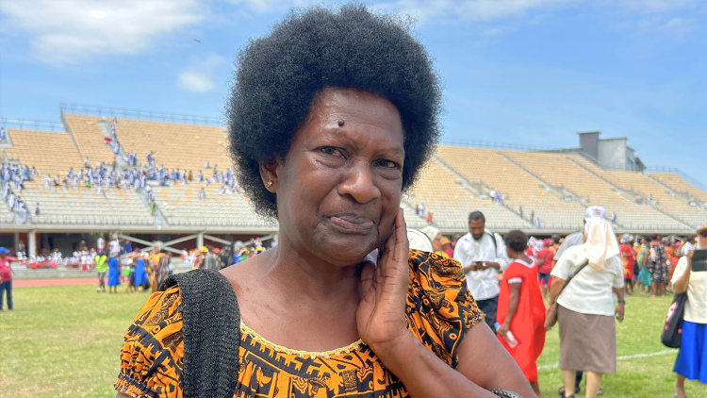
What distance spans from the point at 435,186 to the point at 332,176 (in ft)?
126

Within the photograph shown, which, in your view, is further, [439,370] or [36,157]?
[36,157]

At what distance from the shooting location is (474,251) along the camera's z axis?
24.0 ft

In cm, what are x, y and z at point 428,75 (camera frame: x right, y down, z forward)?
(24, -39, 188)

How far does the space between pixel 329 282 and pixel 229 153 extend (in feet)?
2.04

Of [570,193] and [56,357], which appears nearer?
[56,357]

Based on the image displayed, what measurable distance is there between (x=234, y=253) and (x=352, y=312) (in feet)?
65.0

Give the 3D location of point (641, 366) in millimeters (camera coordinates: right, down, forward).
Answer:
(3795, 2205, 7875)

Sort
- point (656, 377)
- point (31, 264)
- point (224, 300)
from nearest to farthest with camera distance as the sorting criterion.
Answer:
point (224, 300), point (656, 377), point (31, 264)

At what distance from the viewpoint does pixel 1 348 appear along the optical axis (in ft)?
29.6

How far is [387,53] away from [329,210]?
1.68ft

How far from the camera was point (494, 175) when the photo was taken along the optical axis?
144 feet

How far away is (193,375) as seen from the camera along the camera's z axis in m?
1.41

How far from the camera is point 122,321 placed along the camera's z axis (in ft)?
39.2

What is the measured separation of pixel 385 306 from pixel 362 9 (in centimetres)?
92

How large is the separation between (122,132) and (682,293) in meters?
37.5

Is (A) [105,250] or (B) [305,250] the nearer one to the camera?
(B) [305,250]

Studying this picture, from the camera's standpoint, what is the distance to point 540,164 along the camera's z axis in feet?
159

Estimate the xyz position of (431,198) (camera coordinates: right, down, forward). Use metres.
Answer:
(4.89, -0.03, 37.59)

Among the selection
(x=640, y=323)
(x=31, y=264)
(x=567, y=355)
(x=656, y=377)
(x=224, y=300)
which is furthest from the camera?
(x=31, y=264)

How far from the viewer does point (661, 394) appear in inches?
258

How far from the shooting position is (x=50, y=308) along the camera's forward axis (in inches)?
552

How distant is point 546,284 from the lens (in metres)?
15.8
